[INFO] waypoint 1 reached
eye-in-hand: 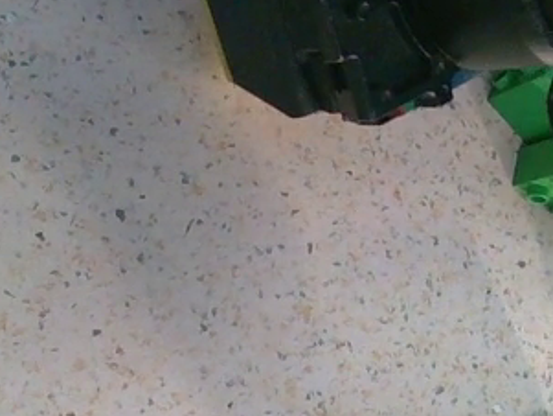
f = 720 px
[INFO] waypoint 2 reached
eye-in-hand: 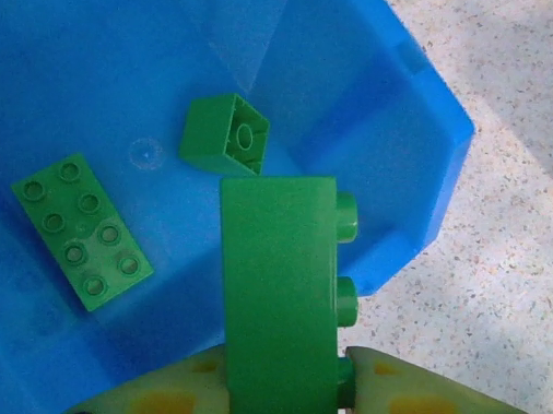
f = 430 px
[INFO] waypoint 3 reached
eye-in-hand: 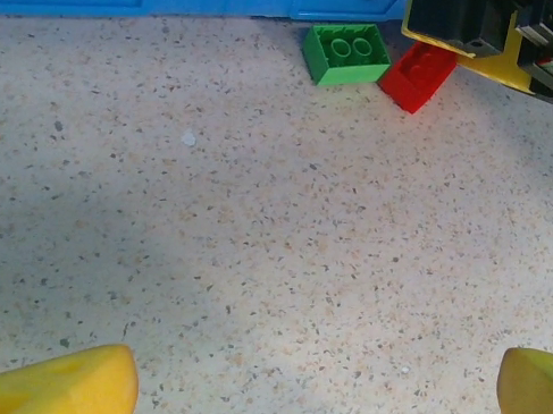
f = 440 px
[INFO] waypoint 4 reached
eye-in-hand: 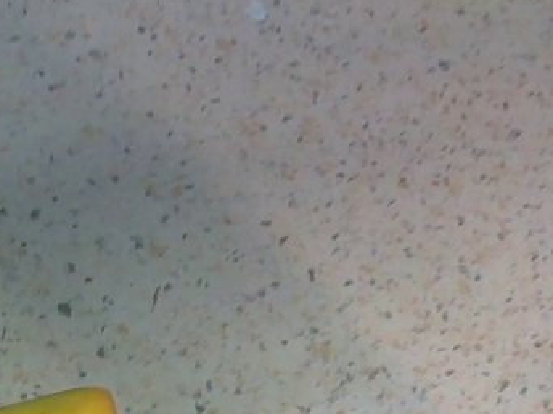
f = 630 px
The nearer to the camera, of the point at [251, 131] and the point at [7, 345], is the point at [7, 345].
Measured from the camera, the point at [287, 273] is 7.9 inches away.
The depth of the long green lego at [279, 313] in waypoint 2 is 2.8 inches.
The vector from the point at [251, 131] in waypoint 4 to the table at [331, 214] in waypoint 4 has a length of 1.5 inches.
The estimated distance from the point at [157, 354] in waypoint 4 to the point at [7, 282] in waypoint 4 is 1.8 inches.
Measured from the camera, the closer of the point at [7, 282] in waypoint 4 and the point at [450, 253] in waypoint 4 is the point at [7, 282] in waypoint 4.
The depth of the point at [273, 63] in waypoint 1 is 8.4 inches.
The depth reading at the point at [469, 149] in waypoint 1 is 12.4 inches.
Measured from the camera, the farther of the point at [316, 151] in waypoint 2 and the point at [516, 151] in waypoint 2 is the point at [516, 151] in waypoint 2.
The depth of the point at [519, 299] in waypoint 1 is 12.3 inches.
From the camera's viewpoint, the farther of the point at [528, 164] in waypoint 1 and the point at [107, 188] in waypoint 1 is the point at [528, 164] in waypoint 1.
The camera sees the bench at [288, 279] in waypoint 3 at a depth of 9.3 inches.
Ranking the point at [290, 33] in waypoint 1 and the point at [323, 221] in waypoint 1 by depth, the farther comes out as the point at [323, 221] in waypoint 1.
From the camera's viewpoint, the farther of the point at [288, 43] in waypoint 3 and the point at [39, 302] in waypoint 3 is the point at [288, 43] in waypoint 3.
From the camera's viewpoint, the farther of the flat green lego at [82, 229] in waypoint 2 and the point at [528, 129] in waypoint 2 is the point at [528, 129] in waypoint 2.
